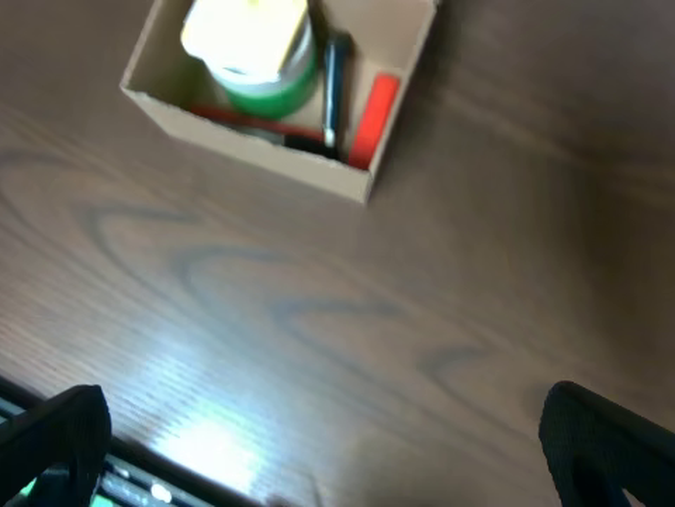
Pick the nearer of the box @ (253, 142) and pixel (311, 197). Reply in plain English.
The box @ (253, 142), by the look of it.
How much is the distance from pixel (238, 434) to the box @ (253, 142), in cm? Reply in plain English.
Around 24.4 centimetres, point to point.
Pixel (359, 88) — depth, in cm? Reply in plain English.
Looks like 41.6 centimetres.
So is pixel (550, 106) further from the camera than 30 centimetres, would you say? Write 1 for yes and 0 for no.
1
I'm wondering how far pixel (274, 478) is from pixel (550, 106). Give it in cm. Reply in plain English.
Roughly 40.7 centimetres.
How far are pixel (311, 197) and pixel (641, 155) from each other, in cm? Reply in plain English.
Around 29.7 centimetres, point to point.
